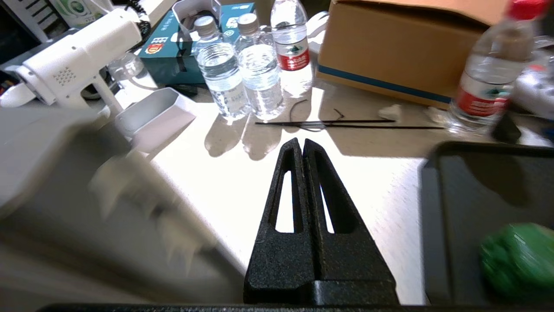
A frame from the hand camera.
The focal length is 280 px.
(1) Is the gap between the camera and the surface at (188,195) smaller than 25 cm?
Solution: No
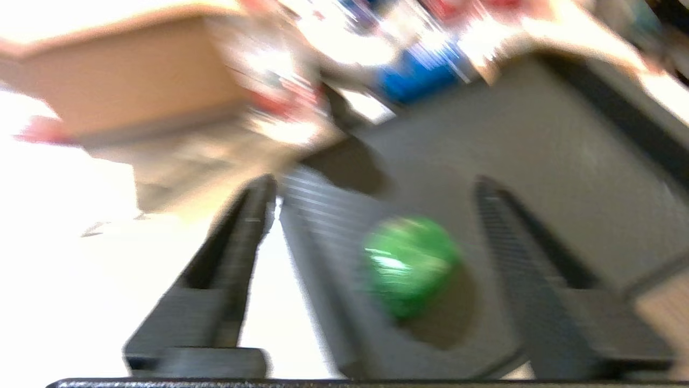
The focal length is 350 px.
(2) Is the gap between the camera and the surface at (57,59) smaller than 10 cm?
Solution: No
